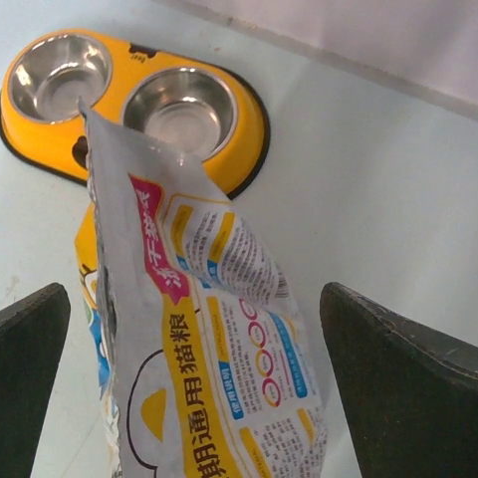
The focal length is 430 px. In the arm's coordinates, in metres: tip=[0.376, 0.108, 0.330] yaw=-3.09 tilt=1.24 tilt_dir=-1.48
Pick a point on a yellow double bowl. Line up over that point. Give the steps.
Yellow double bowl: pixel (159, 92)
Going straight down, the gripper lands at: (218, 337)
Offset right in the picture ≈ -0.076 m
Offset up in the picture ≈ 0.322 m
Picture right, in the arm's axes = (cos(yaw), sin(yaw)) = (cos(-3.09), sin(-3.09)) = (-0.999, -0.052)
Picture up, in the arm's axes = (-sin(yaw), cos(yaw)) = (0.052, -0.999)
Move = offset right × picture right + offset up × picture up = -0.076 × (-0.999, -0.052) + 0.322 × (0.052, -0.999) = (0.093, -0.318) m
Goal = tip + move = (0.376, 0.108) + (0.093, -0.318) = (0.469, -0.210) m
Length of the move = √(0.093² + (-0.318)²) = 0.331 m
Lined up before the move (within 0.02 m)? 0.331 ≥ 0.02, so no
